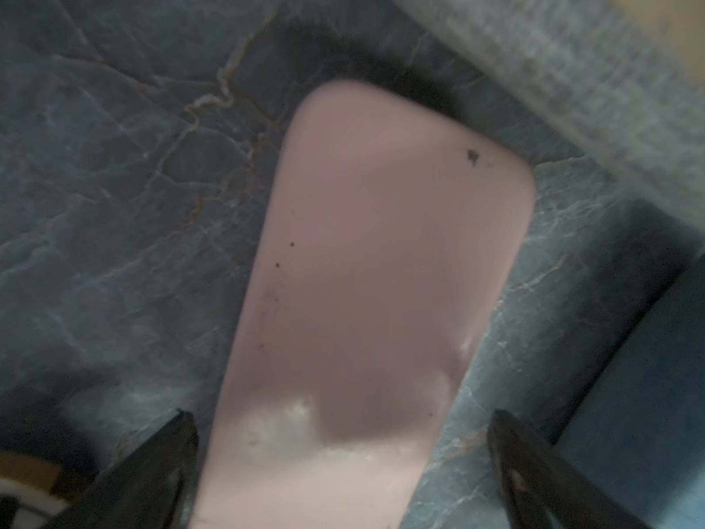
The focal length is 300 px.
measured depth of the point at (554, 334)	5.3 inches.
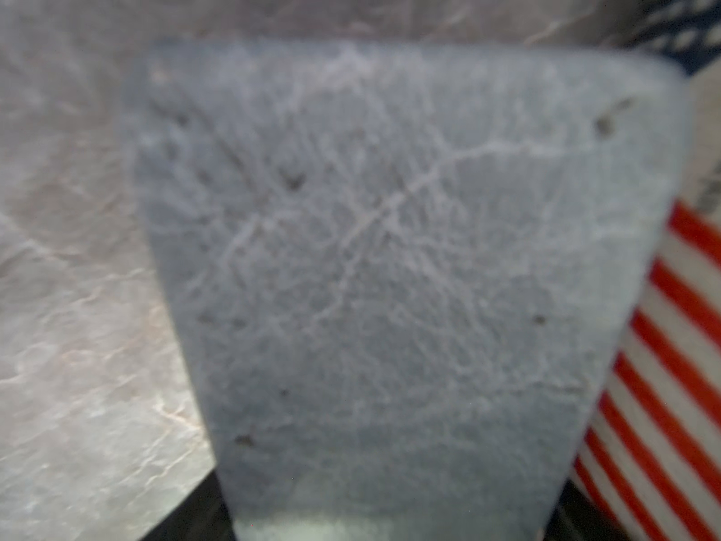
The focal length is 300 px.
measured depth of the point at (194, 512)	2.6 inches.
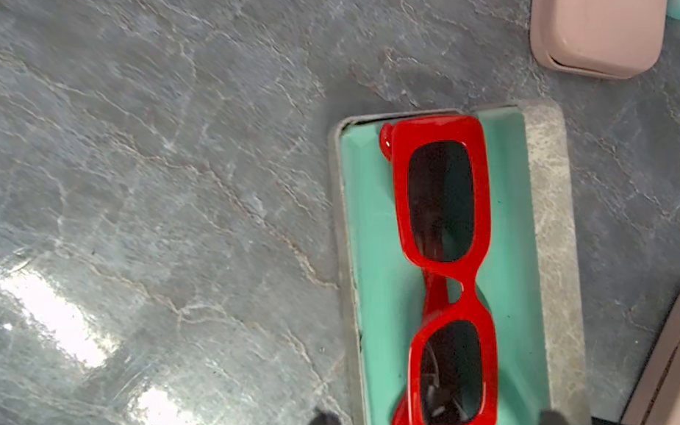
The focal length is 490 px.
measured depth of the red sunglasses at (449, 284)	7.9 inches.
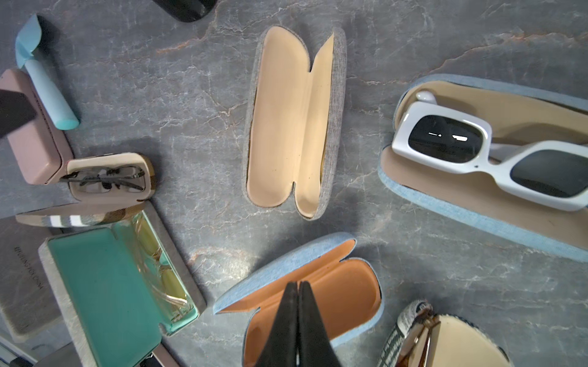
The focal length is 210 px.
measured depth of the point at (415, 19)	7.6 inches.
